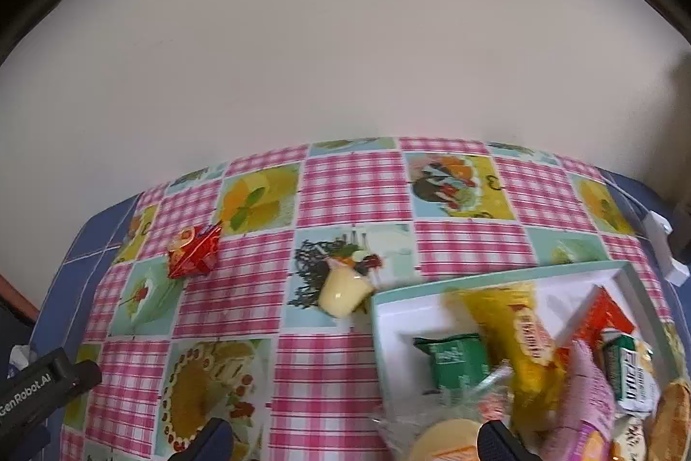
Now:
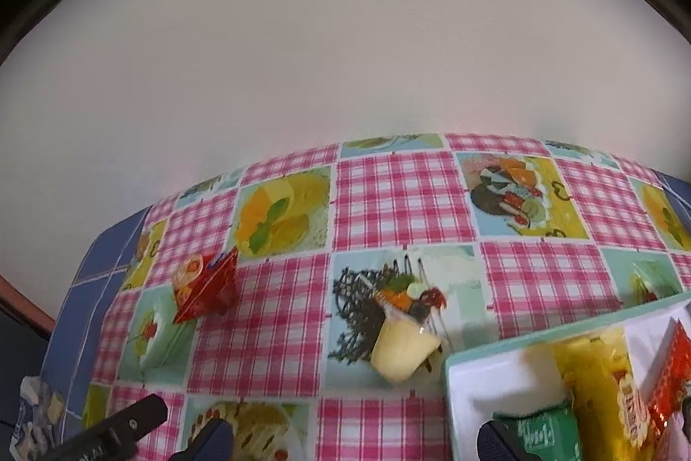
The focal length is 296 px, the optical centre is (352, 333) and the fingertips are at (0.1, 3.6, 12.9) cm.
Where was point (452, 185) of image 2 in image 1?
[398, 178]
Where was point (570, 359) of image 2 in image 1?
[481, 303]
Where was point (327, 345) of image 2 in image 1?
[287, 296]
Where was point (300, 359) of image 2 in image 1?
[266, 307]
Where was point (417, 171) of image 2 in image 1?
[370, 167]
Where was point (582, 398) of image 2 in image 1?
[492, 333]
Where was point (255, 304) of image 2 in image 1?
[232, 268]
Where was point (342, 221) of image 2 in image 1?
[306, 206]
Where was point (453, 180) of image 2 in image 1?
[399, 174]
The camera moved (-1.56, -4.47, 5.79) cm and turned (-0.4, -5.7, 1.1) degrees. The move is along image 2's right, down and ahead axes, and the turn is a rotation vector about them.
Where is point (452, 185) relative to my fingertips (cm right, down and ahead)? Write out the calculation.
Same point in image 1: (398, 178)
Lens distortion: too large to triangulate
Depth by eye ≈ 24.9 cm
Right of the camera ≈ 9.6 cm
Down from the camera ≈ -14.4 cm
Offset = (right, down, depth) − fingertips = (9.6, -14.4, 24.9) − (0.1, 3.6, 12.9) = (9.5, -18.0, 12.0) cm
If I closed now, would that point be between the fingertips? no
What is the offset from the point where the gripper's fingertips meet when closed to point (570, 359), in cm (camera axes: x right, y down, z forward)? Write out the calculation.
Same point in image 1: (481, 303)
Lens distortion: too large to triangulate
Depth by eye ≈ 13.6 cm
Right of the camera ≈ 12.5 cm
Down from the camera ≈ 1.5 cm
Offset = (right, down, depth) − fingertips = (12.5, 1.5, 13.6) − (0.1, 3.6, 12.9) = (12.4, -2.1, 0.7) cm
If I closed now, would that point be between the fingertips? no
